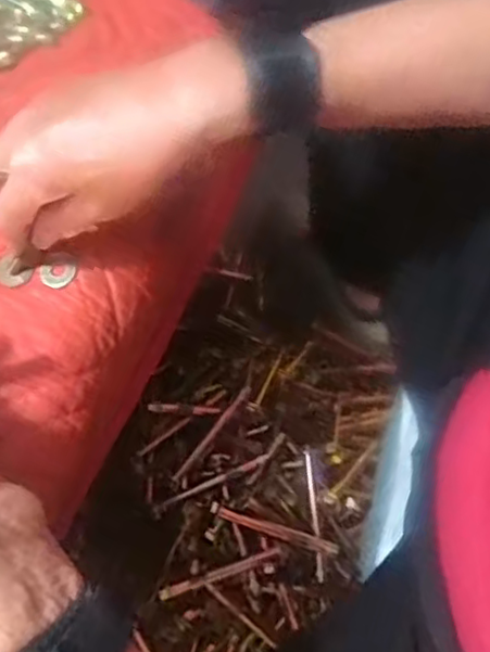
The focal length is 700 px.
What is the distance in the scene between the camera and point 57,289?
40.0cm

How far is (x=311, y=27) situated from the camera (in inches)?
12.55

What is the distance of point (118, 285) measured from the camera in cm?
41.0

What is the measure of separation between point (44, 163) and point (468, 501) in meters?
0.259

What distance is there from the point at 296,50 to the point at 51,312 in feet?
0.646

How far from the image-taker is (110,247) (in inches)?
16.25

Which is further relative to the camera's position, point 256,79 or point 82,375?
point 82,375

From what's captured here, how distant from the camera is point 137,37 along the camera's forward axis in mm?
488

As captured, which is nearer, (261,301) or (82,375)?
(82,375)

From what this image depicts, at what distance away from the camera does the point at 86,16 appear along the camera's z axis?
1.587 feet

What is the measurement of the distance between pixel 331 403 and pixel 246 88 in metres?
0.481

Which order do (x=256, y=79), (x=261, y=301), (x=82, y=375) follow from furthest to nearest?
(x=261, y=301), (x=82, y=375), (x=256, y=79)

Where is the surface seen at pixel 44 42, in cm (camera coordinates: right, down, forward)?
(-14.4, -20.2, 47.1)

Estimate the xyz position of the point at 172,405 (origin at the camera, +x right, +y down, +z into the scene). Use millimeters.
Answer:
(-63, 65, 623)

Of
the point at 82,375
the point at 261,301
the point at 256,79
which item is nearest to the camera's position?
the point at 256,79

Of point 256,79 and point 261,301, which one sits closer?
point 256,79

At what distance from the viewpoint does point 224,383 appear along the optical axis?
2.170 ft

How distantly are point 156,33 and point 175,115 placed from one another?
0.219m

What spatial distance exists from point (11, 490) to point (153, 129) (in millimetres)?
164

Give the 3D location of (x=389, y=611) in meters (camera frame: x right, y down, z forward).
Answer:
(0.075, 0.146, 0.400)

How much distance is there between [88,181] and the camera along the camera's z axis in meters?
0.323

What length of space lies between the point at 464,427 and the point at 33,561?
221mm

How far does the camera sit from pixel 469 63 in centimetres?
31.1
